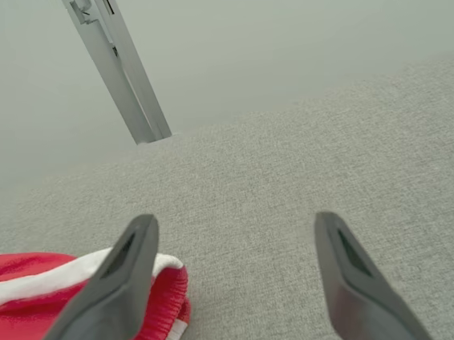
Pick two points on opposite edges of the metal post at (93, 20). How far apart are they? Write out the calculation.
Physical size ≈ 7.8 cm
Endpoints: (77, 28), (120, 9)
Size in the image = √((120 − 77)² + (28 − 9)²) = 47 px
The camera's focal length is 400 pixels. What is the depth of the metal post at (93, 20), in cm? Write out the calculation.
Distance = focal length × physical size / size in the image = 400 × 7.8 / 47 = 66.4 cm
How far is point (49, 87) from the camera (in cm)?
69.8
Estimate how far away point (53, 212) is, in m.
0.35
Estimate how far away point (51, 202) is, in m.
0.38
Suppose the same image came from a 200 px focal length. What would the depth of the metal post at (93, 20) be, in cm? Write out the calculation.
Distance = focal length × physical size / size in the image = 200 × 7.8 / 47 = 33.2 cm
